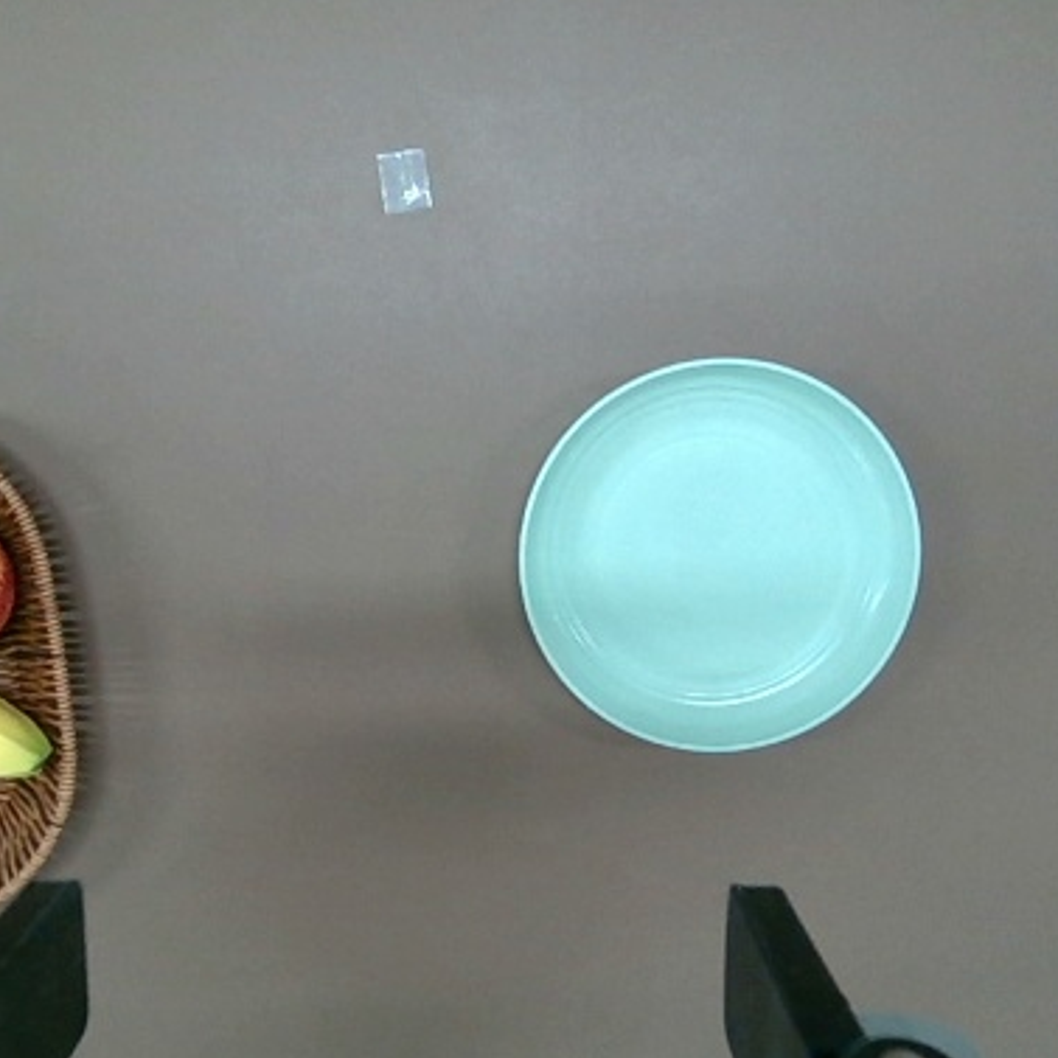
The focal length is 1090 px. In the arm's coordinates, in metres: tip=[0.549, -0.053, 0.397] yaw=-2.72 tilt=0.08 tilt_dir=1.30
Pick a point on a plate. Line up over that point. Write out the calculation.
Plate: pixel (722, 554)
Where the gripper would land: (496, 504)
Error right in the image ~ 0.116 m
Error up in the image ~ -0.026 m
Image right, in the arm's axes = (cos(yaw), sin(yaw)) = (cos(-2.72), sin(-2.72)) = (-0.912, -0.409)
Image up, in the arm's axes = (-sin(yaw), cos(yaw)) = (0.409, -0.912)
Move = error right * image right + error up * image up = 0.116 * (-0.912, -0.409) + (-0.026) * (0.409, -0.912) = (-0.116, -0.024) m
Target = tip + move = (0.549, -0.053) + (-0.116, -0.024) = (0.433, -0.077) m
Length of the move = sqrt((-0.116)**2 + (-0.024)**2) = 0.118 m
Lined up to begin with (within 0.02 m)? 0.118 >= 0.02, so no
